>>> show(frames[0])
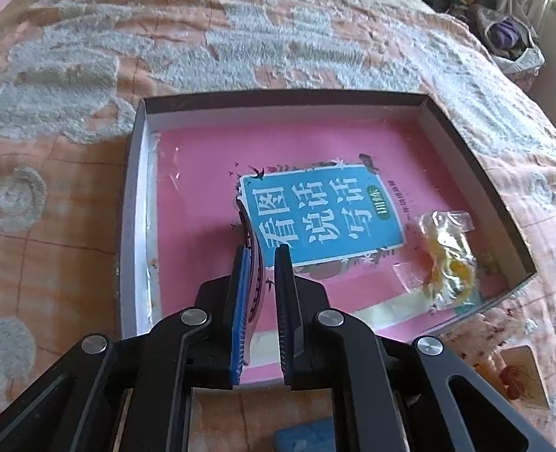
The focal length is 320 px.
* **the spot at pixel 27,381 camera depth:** 14.3 centimeters.
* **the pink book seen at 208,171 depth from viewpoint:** 25.4 centimeters.
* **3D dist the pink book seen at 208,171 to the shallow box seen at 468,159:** 24.9 centimeters.
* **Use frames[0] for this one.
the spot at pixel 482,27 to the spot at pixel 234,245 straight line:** 155.7 centimeters.
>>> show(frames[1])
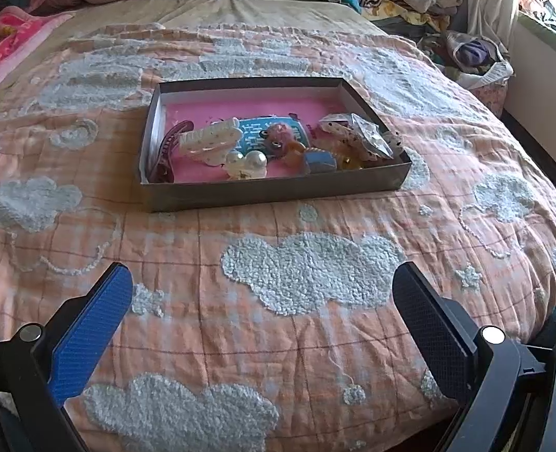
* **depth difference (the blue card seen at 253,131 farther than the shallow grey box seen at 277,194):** 8.2 centimeters.
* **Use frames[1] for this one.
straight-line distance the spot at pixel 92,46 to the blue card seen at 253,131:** 52.7 centimeters.
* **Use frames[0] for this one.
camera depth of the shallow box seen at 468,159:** 27.5 centimeters.
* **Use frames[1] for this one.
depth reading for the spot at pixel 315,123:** 44.3 centimeters.
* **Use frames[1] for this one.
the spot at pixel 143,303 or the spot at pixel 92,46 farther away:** The spot at pixel 92,46.
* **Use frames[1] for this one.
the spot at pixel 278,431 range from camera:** 22.3 centimeters.
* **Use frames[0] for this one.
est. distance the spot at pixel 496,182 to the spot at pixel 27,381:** 46.4 centimeters.
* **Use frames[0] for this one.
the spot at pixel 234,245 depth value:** 22.5 centimeters.
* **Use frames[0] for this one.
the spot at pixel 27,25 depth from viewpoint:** 34.5 centimeters.
